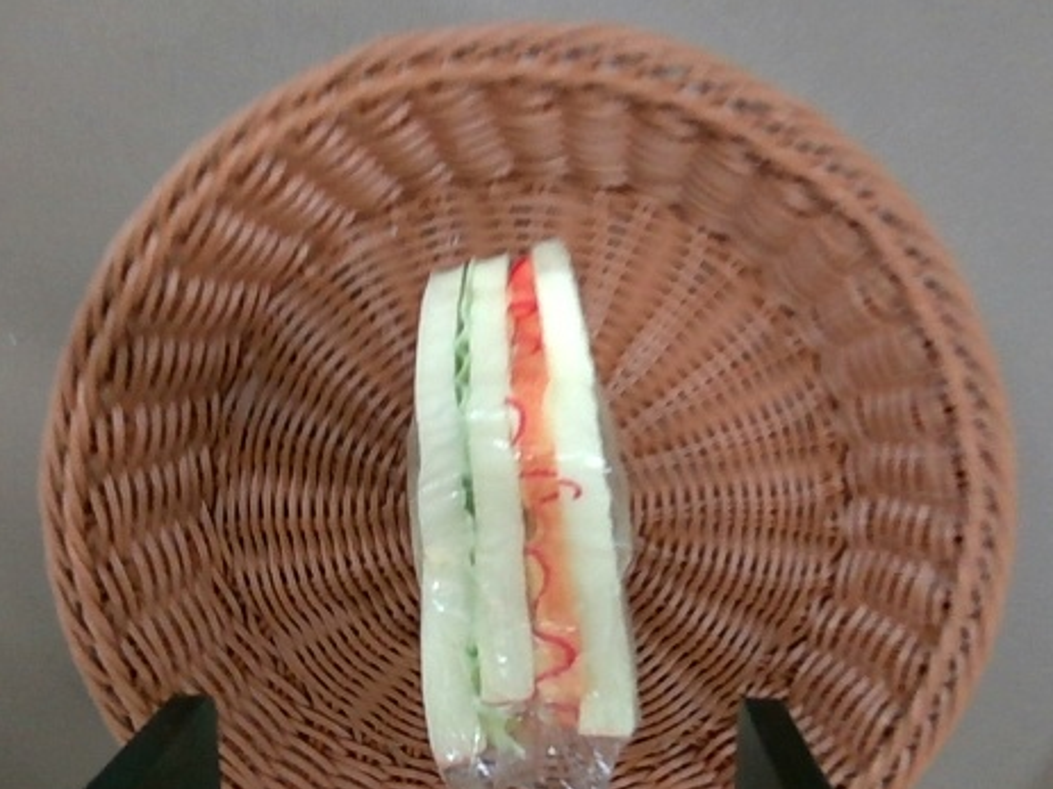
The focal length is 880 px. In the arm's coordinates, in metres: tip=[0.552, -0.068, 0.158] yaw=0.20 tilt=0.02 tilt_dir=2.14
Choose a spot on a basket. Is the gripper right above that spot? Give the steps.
Basket: at (226, 485)
Spot straight below the gripper: (496, 639)
Error right in the picture ≈ -0.100 m
Error up in the picture ≈ 0.013 m
Picture right, in the arm's axes = (cos(yaw), sin(yaw)) = (cos(0.20), sin(0.20)) = (0.980, 0.199)
Picture up, in the arm's axes = (-sin(yaw), cos(yaw)) = (-0.199, 0.980)
Move = error right × picture right + error up × picture up = -0.100 × (0.980, 0.199) + 0.013 × (-0.199, 0.980) = (-0.101, -0.007) m
Goal = tip + move = (0.552, -0.068) + (-0.101, -0.007) = (0.451, -0.075) m
Distance to move = √((-0.101)² + (-0.007)²) = 0.101 m
Lined up (within 0.02 m)? 0.101 ≥ 0.02, so no
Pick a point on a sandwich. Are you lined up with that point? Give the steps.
Sandwich: at (515, 524)
Spot straight below the gripper: (496, 639)
Error right in the picture ≈ 0.004 m
Error up in the picture ≈ 0.022 m
Picture right, in the arm's axes = (cos(yaw), sin(yaw)) = (cos(0.20), sin(0.20)) = (0.980, 0.199)
Picture up, in the arm's axes = (-sin(yaw), cos(yaw)) = (-0.199, 0.980)
Move = error right × picture right + error up × picture up = 0.004 × (0.980, 0.199) + 0.022 × (-0.199, 0.980) = (0.000, 0.022) m
Goal = tip + move = (0.552, -0.068) + (0.000, 0.022) = (0.552, -0.046) m
Distance to move = √(0.000² + 0.022²) = 0.022 m
Lined up (within 0.02 m)? 0.022 ≥ 0.02, so no
